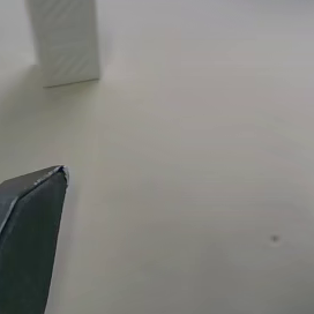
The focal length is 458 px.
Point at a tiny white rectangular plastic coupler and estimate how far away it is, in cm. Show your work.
Pixel: (61, 20)
Edges: (31, 25), (96, 12)
Span in pixels = sqrt((96 - 31)**2 + (25 - 12)**2) = 66 px
Real span ~ 2.0 cm
Distance from the camera = focal length * real span / span in pixels = 458 * 2.0 / 66 = 13.9 cm
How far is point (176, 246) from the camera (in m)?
0.108
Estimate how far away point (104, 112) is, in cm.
14.5
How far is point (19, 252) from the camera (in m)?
0.073
